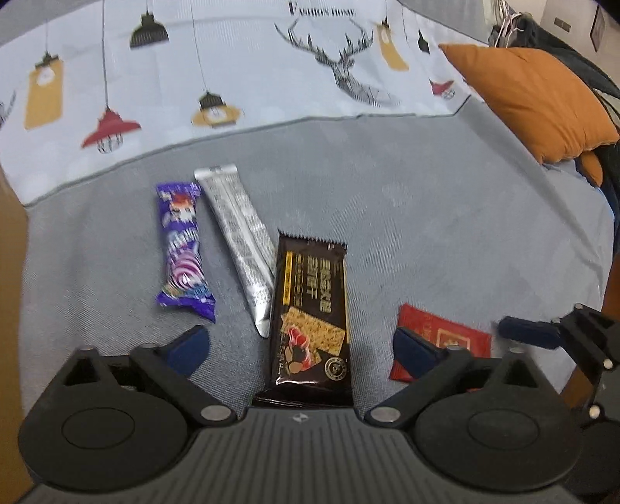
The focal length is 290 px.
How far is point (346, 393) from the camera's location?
0.474 ft

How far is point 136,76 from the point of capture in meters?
0.276

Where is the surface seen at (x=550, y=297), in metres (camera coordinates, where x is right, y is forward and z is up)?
(0.260, 0.222, -0.041)

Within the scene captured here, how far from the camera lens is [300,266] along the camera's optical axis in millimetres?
182

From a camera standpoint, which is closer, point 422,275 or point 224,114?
point 422,275

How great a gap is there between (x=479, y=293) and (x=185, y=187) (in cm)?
26.2

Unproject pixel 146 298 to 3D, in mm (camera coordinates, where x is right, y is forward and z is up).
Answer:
(-105, 171, -26)

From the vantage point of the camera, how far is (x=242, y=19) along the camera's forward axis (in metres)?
0.322

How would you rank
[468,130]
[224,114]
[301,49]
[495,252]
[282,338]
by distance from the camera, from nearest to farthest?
[282,338] → [495,252] → [224,114] → [301,49] → [468,130]

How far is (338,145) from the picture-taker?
31.3 cm

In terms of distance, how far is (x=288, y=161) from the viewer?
28.0 cm

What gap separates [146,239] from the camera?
19.9 cm

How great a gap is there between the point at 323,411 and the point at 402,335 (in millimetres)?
74

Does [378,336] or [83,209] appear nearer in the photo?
[378,336]

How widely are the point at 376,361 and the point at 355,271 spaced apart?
0.069 metres

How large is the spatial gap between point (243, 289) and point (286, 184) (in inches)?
4.58

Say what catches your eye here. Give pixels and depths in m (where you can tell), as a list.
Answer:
- dark biscuit packet [314,310]: 0.167 m
- grey bed cover [446,217]: 0.266 m
- silver stick pack [240,240]: 0.201 m
- orange cushion [535,101]
- purple candy bar [182,248]: 0.177 m

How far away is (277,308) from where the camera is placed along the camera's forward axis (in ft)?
0.534
